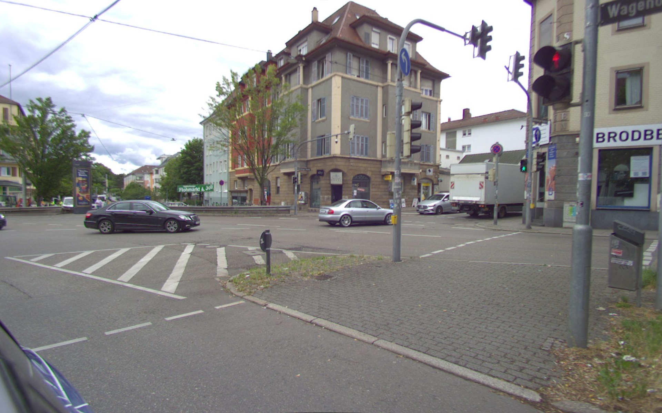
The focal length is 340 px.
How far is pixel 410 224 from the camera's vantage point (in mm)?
19382

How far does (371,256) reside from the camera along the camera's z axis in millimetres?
9426

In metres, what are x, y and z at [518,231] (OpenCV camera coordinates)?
(8.14, 1.08, 14.58)

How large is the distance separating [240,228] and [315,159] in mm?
13975

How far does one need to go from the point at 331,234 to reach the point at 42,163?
3377 centimetres

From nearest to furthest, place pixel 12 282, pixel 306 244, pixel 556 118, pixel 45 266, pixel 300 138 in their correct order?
pixel 12 282 < pixel 45 266 < pixel 306 244 < pixel 556 118 < pixel 300 138

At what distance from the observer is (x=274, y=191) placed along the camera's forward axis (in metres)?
38.1

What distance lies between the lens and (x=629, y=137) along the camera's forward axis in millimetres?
14001

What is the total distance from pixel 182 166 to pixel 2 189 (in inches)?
1113

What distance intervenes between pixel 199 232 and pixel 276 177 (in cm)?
2193

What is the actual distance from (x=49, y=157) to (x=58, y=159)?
2.25 feet

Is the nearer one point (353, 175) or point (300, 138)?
point (353, 175)

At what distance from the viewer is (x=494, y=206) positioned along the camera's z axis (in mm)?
21983

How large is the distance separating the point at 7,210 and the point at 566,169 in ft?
146

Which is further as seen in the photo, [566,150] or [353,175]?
[353,175]

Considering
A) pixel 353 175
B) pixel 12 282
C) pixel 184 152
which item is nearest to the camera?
pixel 12 282

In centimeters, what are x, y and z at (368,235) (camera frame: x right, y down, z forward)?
(171, 118, 1400)

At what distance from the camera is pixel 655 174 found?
45.0ft

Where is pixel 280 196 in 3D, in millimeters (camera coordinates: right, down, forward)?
(-4834, -975, 36876)

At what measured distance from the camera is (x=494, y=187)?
21.4 m

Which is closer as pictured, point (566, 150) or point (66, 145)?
point (566, 150)

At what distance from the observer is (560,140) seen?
15.5 m

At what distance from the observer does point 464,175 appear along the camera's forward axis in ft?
71.0
